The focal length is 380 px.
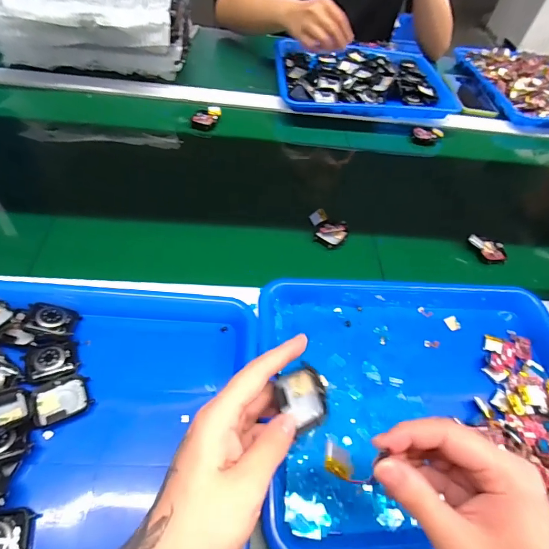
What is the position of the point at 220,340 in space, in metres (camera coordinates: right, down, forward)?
(-0.055, 0.067, 0.384)

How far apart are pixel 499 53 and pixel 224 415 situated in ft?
3.35

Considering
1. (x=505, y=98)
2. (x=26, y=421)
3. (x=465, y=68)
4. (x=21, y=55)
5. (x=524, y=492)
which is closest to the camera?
(x=524, y=492)

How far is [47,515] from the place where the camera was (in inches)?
11.22

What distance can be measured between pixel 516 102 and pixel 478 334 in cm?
58.2

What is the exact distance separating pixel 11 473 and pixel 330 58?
828 millimetres

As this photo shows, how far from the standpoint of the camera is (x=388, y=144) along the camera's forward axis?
68.7 cm

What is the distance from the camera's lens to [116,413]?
33.4 centimetres

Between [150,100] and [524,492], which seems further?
[150,100]

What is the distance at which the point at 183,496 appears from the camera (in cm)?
20.2

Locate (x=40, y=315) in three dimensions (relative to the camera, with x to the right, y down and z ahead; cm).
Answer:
(-21.8, 3.8, 35.2)

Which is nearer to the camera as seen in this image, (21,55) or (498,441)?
(498,441)

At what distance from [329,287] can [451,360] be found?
15.2 cm

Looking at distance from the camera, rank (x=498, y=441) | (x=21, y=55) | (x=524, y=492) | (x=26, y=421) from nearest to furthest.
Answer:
(x=524, y=492) → (x=26, y=421) → (x=498, y=441) → (x=21, y=55)

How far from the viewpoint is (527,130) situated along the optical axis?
28.81 inches

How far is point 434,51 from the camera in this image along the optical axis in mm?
841

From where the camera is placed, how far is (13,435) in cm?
29.7

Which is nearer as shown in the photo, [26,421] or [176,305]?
[26,421]

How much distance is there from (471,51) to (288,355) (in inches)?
36.09

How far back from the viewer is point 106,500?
0.994 ft

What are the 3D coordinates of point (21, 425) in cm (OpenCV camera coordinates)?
(-20.4, 12.2, 30.4)

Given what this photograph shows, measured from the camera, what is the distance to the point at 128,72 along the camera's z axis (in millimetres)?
661

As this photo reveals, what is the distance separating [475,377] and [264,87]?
1.908 feet
